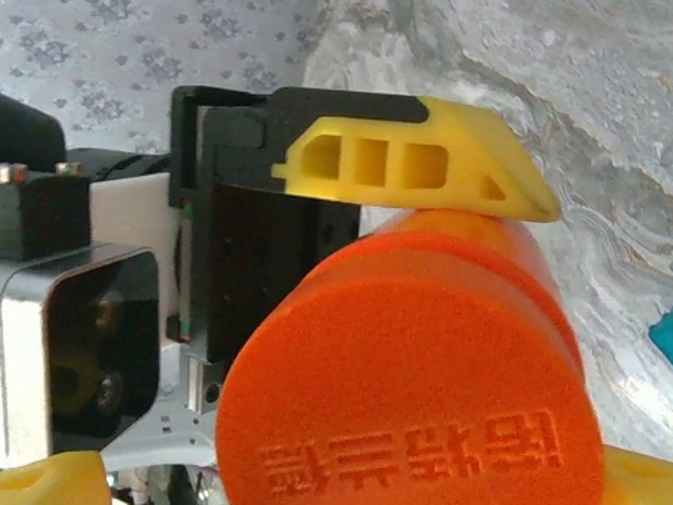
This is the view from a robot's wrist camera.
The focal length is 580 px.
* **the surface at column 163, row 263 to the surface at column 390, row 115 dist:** 79 mm
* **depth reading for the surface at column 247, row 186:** 146 mm
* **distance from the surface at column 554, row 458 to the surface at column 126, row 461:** 503 mm
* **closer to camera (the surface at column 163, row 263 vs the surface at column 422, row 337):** the surface at column 422, row 337
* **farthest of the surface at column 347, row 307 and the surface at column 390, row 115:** the surface at column 390, row 115
